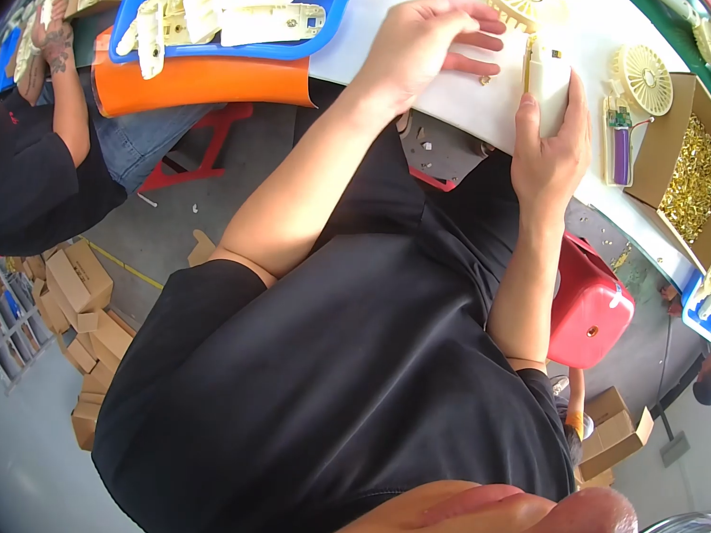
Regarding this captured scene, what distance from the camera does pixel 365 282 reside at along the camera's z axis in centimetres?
29.3

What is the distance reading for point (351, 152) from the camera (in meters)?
0.256

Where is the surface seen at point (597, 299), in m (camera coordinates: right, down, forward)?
(0.646, 0.080, 0.580)

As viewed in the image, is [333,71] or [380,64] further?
[333,71]

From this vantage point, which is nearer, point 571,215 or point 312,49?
point 312,49

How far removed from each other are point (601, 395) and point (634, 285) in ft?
2.626

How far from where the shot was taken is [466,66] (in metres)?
0.207

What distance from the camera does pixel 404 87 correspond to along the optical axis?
7.36 inches

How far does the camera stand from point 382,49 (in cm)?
17.6

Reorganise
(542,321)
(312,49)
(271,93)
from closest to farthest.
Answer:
(312,49) → (271,93) → (542,321)

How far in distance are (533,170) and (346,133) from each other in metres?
0.166

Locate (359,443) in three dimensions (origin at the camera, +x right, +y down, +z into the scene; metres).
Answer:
(0.002, 0.114, 0.163)

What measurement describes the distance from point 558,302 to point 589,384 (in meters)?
1.191

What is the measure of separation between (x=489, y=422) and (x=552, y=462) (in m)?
0.090

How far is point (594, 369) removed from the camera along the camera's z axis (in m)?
1.177

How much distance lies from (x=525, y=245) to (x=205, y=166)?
3.546ft

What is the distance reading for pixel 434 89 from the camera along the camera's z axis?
253 mm

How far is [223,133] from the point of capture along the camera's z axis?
917mm

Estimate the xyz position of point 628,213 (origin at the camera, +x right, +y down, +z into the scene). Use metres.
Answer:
(0.346, -0.074, 0.244)

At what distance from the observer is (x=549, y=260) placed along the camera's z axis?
10.62 inches

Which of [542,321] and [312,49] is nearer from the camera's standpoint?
[312,49]

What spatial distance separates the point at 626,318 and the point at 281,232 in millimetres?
957

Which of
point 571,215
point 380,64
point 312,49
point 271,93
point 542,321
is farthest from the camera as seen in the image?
point 571,215
